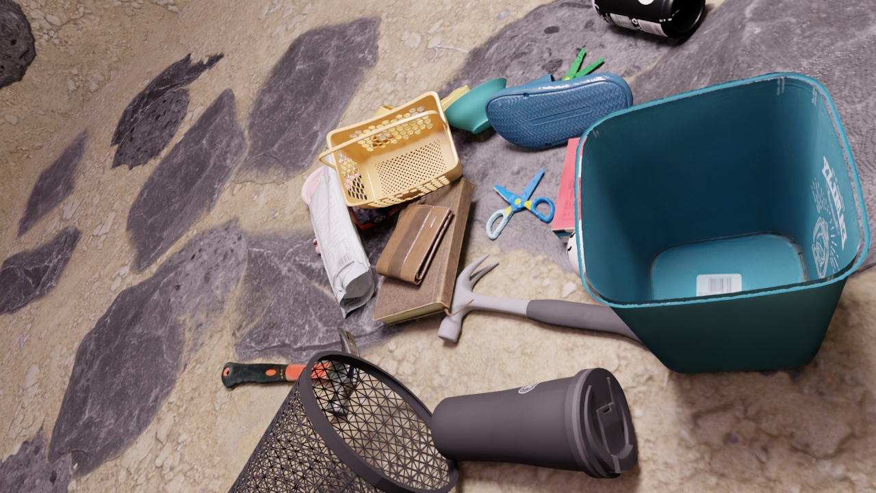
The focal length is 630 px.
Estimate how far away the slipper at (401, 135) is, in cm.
107.4
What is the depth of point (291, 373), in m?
1.012
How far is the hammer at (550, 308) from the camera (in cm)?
77.4
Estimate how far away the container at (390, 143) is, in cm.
93.4
